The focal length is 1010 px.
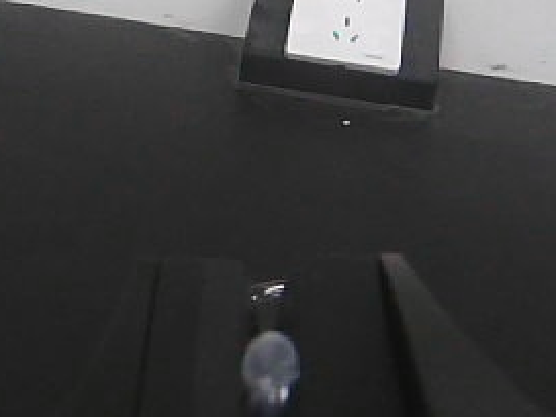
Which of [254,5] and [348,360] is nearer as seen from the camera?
[348,360]

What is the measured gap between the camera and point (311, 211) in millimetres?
605

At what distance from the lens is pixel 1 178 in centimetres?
59.7

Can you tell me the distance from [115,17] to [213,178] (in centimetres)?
26.5

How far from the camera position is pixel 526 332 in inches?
20.86

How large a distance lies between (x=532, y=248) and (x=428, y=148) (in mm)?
123

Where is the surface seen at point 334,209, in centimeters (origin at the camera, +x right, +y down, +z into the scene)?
(3.4, 0.0, 61.1)

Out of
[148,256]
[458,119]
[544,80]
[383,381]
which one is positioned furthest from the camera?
[544,80]

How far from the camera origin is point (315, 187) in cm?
63.2

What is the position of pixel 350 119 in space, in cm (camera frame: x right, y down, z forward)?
(5.2, -6.3, 72.0)

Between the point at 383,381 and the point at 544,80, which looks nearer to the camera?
the point at 383,381

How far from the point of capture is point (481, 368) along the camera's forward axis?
9.8 centimetres

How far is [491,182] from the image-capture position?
66.6 cm

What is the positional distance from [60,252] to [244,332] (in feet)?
1.479

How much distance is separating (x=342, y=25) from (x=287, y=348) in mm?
672

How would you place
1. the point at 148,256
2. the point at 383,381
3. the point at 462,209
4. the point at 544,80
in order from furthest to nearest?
1. the point at 544,80
2. the point at 462,209
3. the point at 148,256
4. the point at 383,381

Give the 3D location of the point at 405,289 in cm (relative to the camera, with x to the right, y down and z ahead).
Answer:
(1.4, 0.9, 11.2)

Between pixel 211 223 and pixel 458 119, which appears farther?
pixel 458 119

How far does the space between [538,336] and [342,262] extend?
43.6 centimetres

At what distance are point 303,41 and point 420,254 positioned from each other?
23.0cm

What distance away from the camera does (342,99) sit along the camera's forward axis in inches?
29.34

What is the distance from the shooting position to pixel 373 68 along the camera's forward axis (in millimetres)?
739

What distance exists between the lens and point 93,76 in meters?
0.729
